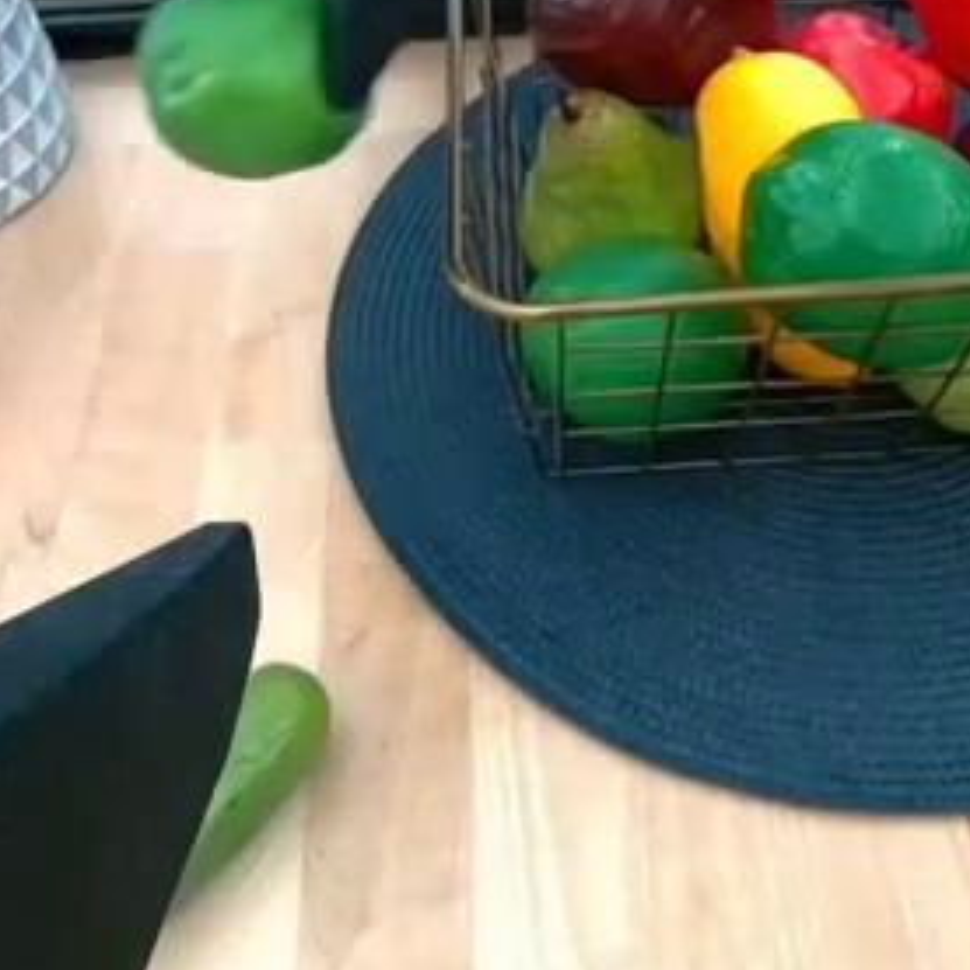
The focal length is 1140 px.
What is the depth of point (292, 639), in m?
0.358
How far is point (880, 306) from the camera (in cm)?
29.7
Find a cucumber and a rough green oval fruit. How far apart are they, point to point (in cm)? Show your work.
Cucumber: at (281, 733), depth: about 30.7 cm
Rough green oval fruit: at (250, 120), depth: about 26.1 cm
Gap in the image plane: about 15.5 cm
Depth gap = 30.7 - 26.1 = 4.6 cm
Straight-line distance = sqrt(gap in the image plane^2 + depth gap^2) = sqrt(15.5^2 + 4.6^2) = 16.2 cm
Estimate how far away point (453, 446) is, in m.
0.397
